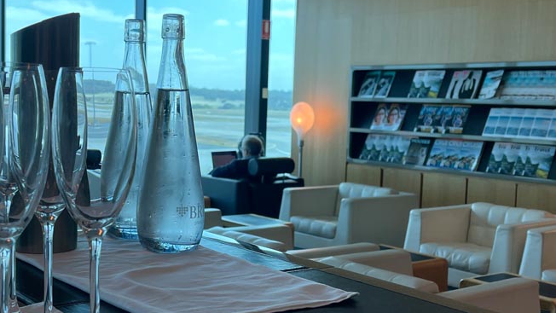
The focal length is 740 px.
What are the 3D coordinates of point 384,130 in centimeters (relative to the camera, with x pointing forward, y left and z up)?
(765, -108, 26)

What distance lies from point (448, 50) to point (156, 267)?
635cm

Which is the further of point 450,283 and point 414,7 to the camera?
point 414,7

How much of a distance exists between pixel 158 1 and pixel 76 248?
757cm

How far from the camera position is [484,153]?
22.6 feet

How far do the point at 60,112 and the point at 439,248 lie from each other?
483 cm

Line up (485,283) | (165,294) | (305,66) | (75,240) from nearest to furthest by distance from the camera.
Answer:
1. (165,294)
2. (75,240)
3. (485,283)
4. (305,66)

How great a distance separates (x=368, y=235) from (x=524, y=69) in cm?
203

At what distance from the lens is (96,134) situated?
69cm

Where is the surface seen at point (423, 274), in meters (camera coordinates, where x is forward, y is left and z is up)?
(4.17, -0.81, -0.65)

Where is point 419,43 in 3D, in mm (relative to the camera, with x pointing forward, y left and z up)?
(7345, -1384, 1110)

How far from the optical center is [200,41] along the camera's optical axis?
9010 millimetres

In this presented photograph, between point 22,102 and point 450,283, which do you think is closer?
point 22,102

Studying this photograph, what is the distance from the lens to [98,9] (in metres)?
7.92

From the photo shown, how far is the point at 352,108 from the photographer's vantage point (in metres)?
8.10

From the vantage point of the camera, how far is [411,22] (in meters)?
7.44

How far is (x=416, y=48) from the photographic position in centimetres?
738

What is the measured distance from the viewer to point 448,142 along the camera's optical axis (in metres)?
7.15

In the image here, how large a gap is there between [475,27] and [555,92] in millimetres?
996

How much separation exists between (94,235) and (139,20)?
0.46m

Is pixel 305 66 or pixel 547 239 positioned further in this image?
pixel 305 66

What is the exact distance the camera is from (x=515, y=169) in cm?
651

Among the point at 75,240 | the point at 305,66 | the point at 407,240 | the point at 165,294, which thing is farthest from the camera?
the point at 305,66
